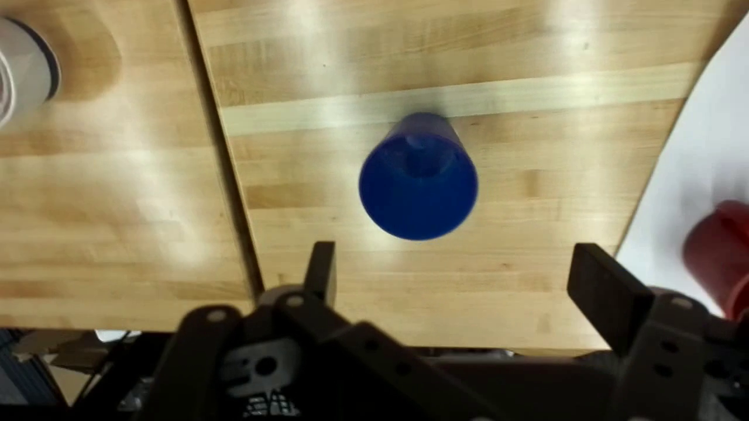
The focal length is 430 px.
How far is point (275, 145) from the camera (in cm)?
40.4
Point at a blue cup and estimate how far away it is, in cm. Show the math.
Location: (417, 177)
Endpoints: (377, 224), (460, 142)
Span in pixels = √((460 - 377)² + (224 - 142)²) = 117 px
Actual span ≈ 7.8 cm
Distance from the camera = focal length × actual span / span in pixels = 430 × 7.8 / 117 = 28.7 cm
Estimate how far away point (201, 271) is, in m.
0.492
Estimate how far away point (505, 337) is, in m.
0.467
